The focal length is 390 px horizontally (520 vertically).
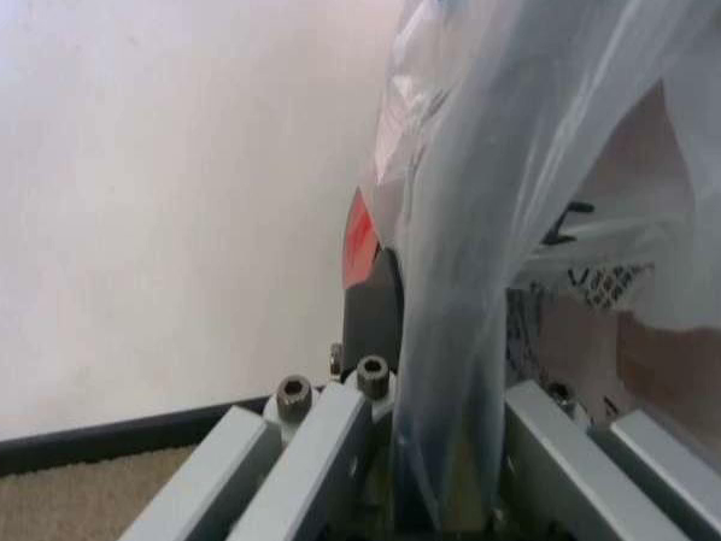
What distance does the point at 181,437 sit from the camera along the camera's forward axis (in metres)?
0.54

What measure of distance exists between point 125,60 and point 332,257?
22.5 centimetres

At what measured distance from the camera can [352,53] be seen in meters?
0.33

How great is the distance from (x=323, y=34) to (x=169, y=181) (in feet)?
0.58

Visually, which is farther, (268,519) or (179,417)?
(179,417)

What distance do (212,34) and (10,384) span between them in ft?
1.41

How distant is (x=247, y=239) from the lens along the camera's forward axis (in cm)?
40.4

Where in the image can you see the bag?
(462, 283)

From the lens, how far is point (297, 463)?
69 millimetres

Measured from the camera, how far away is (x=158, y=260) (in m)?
0.41

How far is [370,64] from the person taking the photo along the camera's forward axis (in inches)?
13.08

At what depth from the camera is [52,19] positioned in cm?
29.7

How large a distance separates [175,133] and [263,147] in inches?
3.00

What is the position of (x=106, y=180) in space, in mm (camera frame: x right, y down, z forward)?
(-234, -63, 361)

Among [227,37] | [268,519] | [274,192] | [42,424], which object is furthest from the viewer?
[42,424]

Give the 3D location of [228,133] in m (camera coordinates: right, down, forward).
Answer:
(-0.118, -0.092, 0.350)

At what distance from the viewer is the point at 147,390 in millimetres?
500

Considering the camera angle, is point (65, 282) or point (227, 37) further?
point (65, 282)
